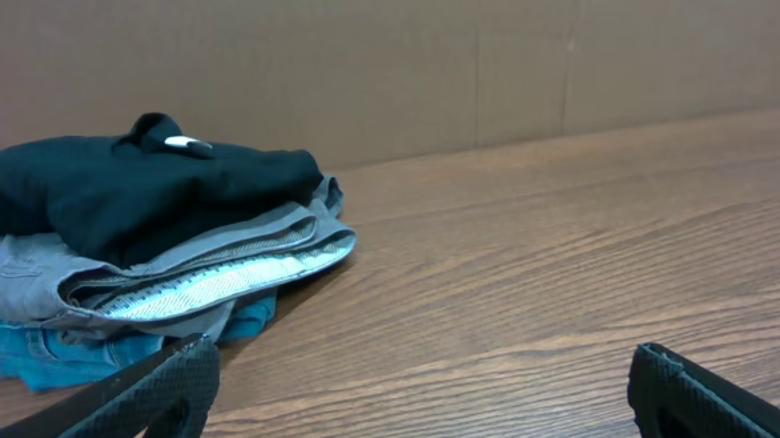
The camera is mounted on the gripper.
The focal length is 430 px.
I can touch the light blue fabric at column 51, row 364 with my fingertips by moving twenty-six centimetres to the left, fifteen centimetres down and fourteen centimetres forward.
